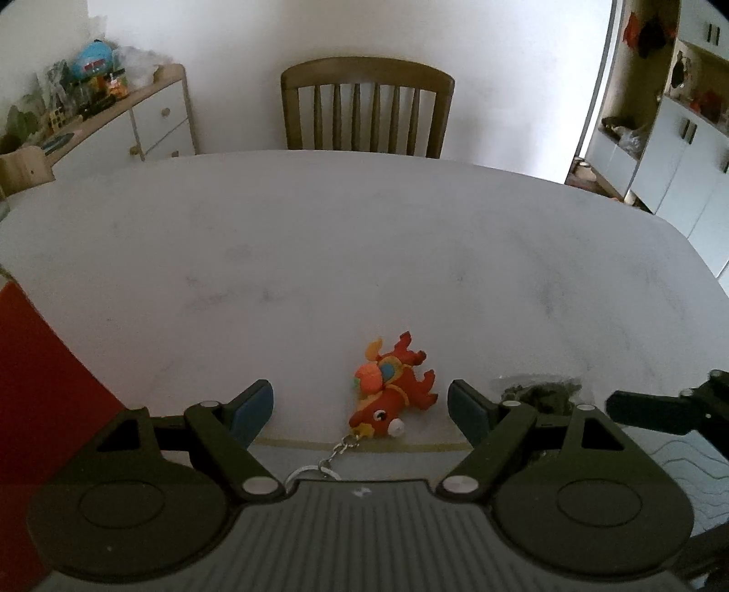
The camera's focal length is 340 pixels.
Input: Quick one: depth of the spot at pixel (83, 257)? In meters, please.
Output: The depth is 0.223 m.
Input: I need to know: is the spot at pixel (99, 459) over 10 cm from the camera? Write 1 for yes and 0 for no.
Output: 0
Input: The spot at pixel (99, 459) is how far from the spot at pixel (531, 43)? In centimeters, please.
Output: 114.5 cm or so.
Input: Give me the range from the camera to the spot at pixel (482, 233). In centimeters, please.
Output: Roughly 25.6 cm.
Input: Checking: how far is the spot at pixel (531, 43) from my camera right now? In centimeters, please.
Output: 67.8 cm, roughly.
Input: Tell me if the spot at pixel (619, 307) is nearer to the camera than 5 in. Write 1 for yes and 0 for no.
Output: 0
